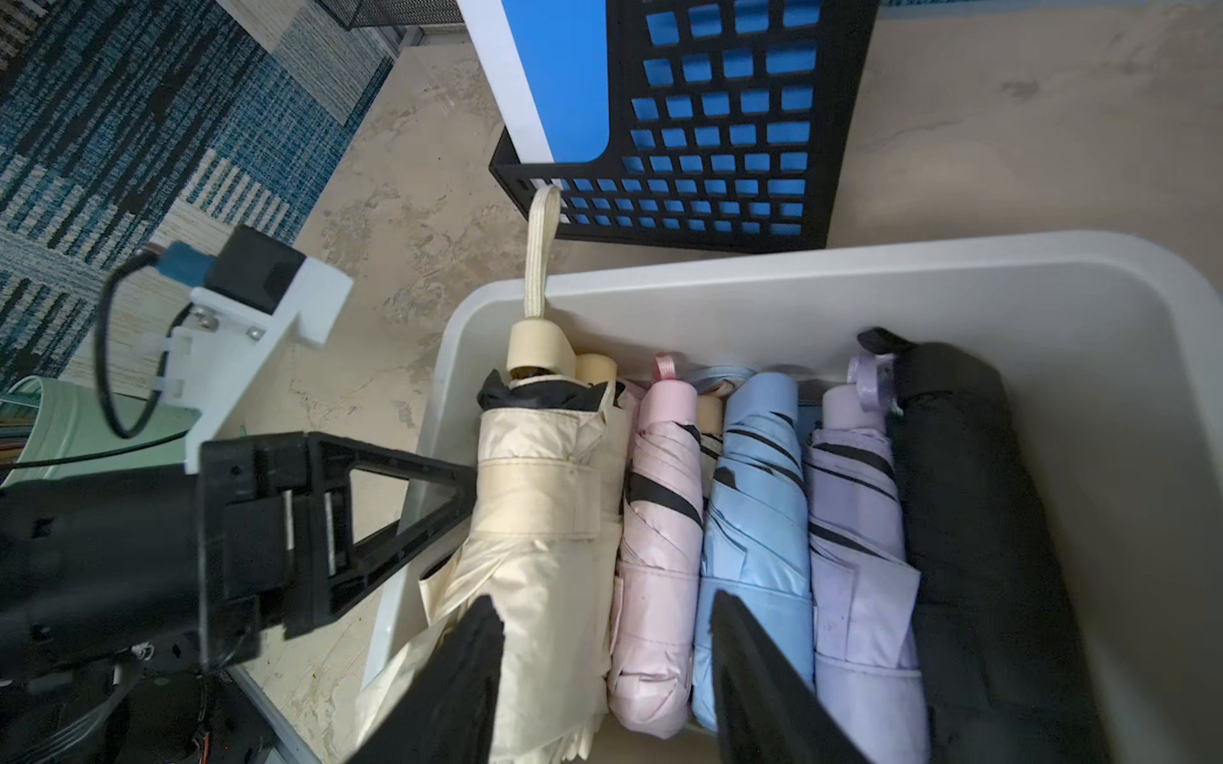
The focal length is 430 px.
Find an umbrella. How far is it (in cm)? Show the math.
Location: (753, 558)
Edge pixels: (703, 550), (808, 552)
Size in the image = √((808 - 703)² + (552 - 550)²) = 105 px
Actual size ≈ 4.7 cm
Depth = focal length · actual size / size in the image = 430 · 4.7 / 105 = 19.2 cm
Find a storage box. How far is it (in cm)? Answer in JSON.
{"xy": [1089, 314], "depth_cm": 15.1}
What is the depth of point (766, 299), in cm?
19.0
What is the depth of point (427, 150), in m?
0.543
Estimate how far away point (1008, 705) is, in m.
0.144
